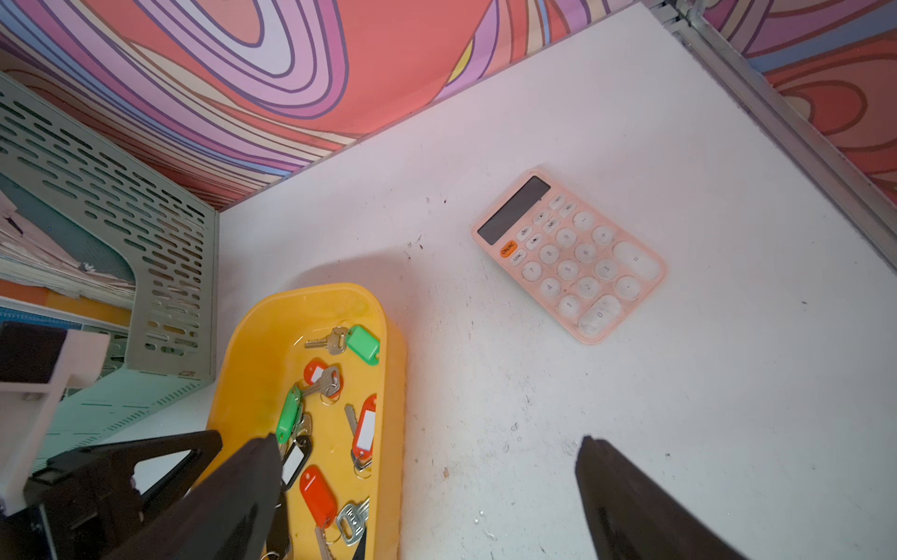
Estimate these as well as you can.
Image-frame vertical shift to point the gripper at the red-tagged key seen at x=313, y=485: down
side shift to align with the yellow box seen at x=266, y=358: left 17.5 centimetres
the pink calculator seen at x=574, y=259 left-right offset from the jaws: right 11.7 centimetres
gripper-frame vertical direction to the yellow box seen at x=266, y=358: down
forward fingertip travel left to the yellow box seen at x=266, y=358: 19.4 centimetres
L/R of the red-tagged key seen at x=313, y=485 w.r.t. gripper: left
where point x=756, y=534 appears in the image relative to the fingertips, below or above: below
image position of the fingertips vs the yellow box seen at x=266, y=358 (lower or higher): lower
